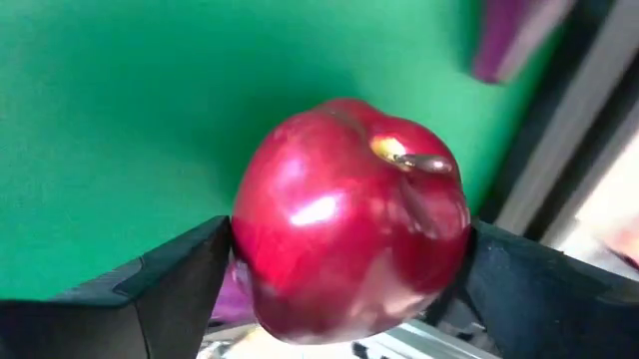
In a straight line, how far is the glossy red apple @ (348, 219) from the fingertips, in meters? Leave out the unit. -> 0.035
